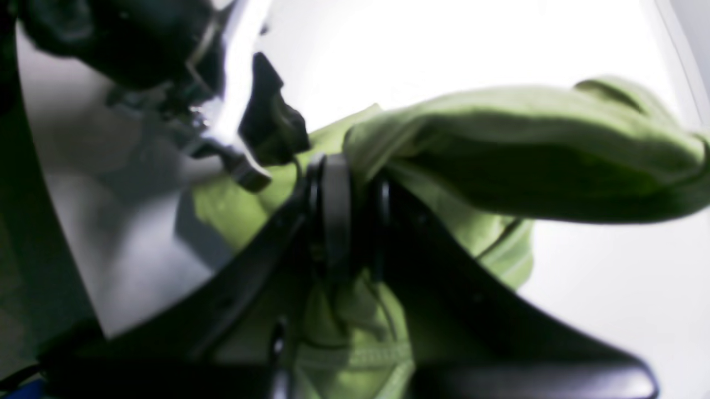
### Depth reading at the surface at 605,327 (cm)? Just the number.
30.4

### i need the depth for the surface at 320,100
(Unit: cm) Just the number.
25.1

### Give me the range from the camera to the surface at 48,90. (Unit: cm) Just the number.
20.4

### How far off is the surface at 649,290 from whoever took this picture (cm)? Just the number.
32.5

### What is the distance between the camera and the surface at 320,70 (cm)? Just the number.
25.4

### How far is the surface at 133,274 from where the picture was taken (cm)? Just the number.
21.1

